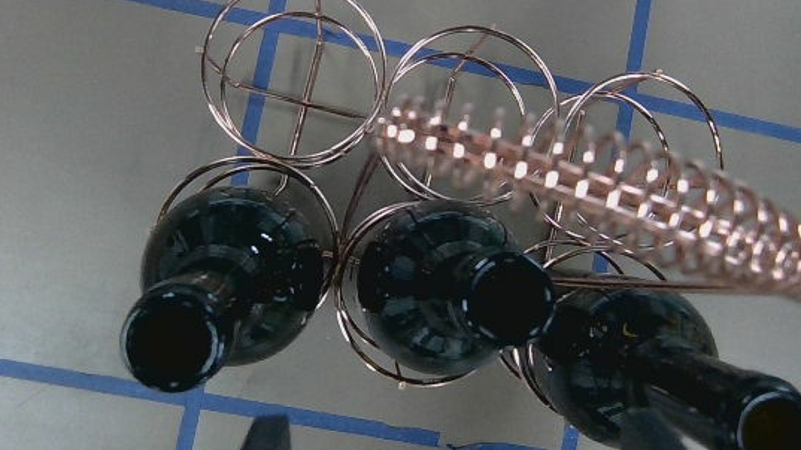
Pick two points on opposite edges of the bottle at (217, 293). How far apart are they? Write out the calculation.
True span ≈ 6.8 cm
Opposite edges: (181, 202), (246, 363)
Apparent span = √((246 − 181)² + (363 − 202)²) = 174 px
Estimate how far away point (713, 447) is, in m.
0.20
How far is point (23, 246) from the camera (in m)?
0.41
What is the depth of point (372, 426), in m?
0.43
